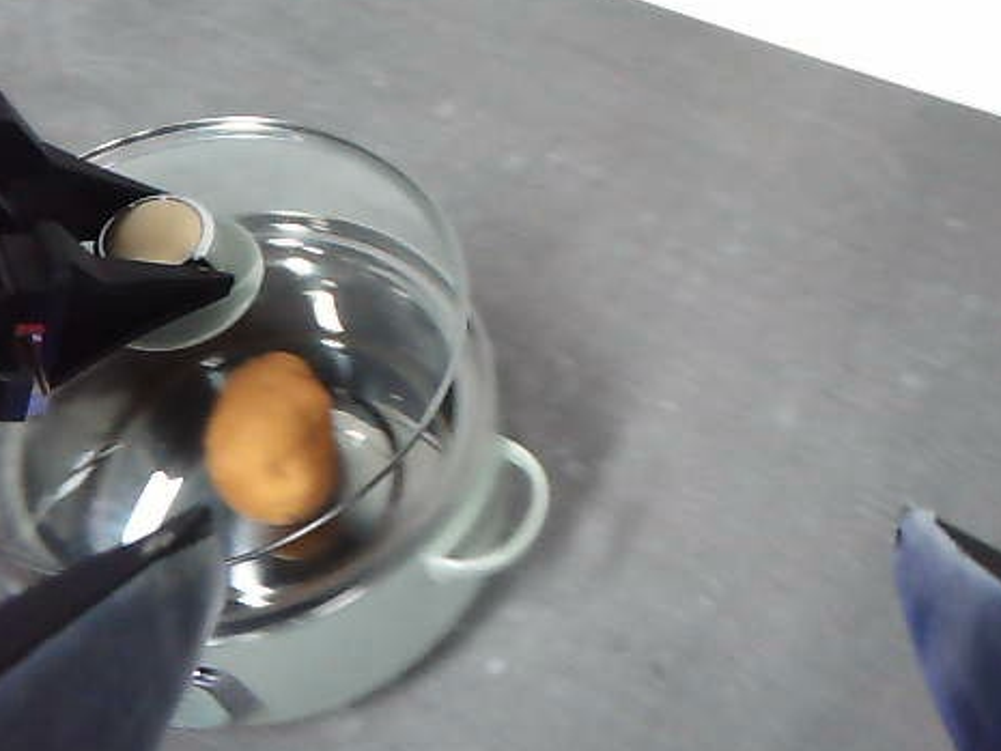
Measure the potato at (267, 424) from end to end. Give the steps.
Real size ≈ 9.1 cm
Edges: (257, 356), (283, 528)
Size in the image = √((283 - 257)² + (528 - 356)²) = 174 px
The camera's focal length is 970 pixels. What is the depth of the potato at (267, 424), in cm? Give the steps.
Depth = focal length · real size / size in the image = 970 · 9.1 / 174 = 50.7 cm
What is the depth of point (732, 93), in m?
0.787
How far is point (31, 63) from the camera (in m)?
0.796
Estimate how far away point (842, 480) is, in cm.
59.0
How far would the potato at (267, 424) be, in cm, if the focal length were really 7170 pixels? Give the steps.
Depth = focal length · real size / size in the image = 7170 · 9.1 / 174 = 375.0 cm
